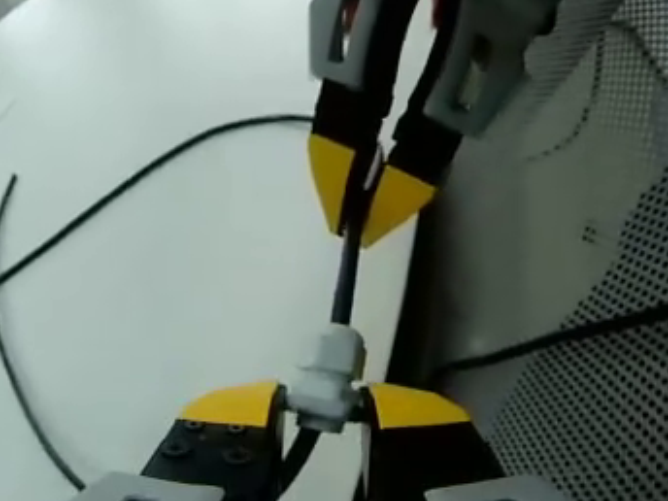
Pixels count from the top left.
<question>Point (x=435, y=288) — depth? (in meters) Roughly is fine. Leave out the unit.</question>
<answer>0.25</answer>
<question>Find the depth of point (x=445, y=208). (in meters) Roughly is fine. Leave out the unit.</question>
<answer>0.28</answer>
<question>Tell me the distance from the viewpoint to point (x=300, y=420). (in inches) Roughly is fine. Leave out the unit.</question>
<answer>4</answer>
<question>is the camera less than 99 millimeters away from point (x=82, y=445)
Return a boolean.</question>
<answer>false</answer>
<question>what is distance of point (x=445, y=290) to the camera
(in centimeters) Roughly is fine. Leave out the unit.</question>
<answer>25</answer>
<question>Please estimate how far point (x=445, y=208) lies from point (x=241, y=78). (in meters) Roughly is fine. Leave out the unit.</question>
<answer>0.25</answer>
